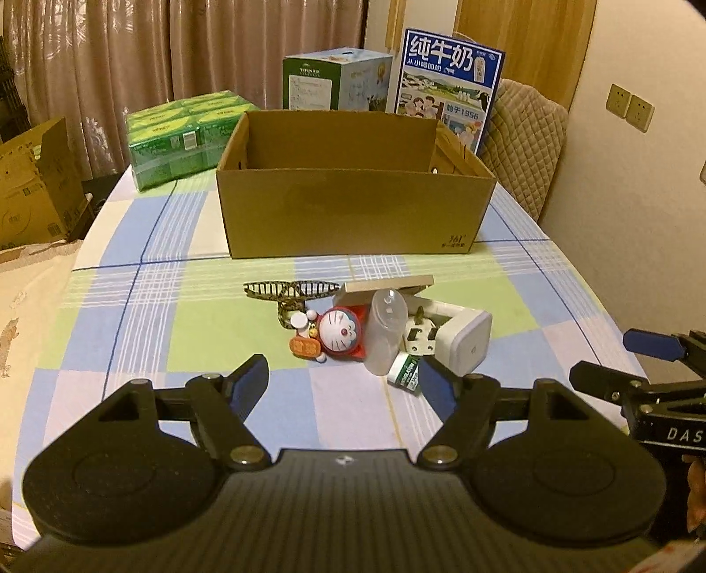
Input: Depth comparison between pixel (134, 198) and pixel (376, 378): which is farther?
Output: pixel (134, 198)
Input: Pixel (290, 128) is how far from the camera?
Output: approximately 48.9 cm
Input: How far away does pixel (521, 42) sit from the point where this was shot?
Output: approximately 62.3 cm
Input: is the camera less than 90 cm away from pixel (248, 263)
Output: yes
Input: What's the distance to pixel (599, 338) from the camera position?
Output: approximately 35.9 cm
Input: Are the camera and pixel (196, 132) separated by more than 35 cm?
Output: yes
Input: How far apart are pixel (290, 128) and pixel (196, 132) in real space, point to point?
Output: approximately 17.3 cm
